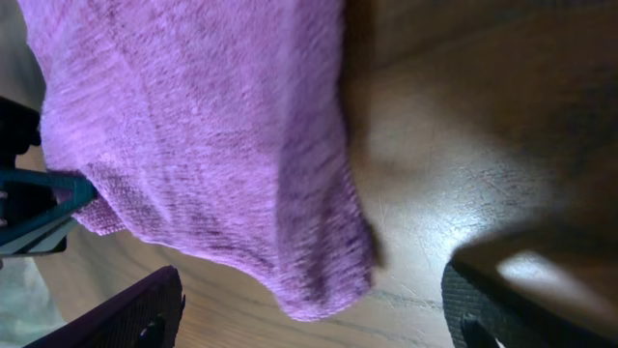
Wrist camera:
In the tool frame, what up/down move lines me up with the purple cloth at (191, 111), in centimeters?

up by 4

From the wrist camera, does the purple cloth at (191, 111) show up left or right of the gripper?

left

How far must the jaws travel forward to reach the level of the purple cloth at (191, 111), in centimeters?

6

